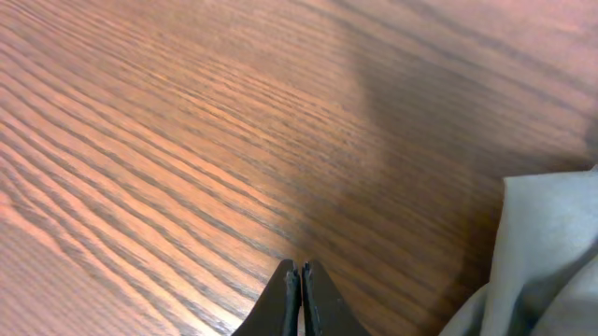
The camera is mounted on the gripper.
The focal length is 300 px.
can u tell if the fabric located at (536, 301) is left or right of gripper
Reply in plain English.
=> The side of the gripper that the fabric located at (536, 301) is on is the right.
As seen by the hand camera, should the hand move up or down to line up on the fabric located at (536, 301)? Reply in plain English.
=> Going by the hand-eye camera, the hand must shift toward the fabric located at (536, 301) down.
What depth would a depth sensor at the camera report for the fabric located at (536, 301)? Use cm. A rough figure will do. Reply in plain English.
=> The camera is separated from the fabric located at (536, 301) by 12 cm.
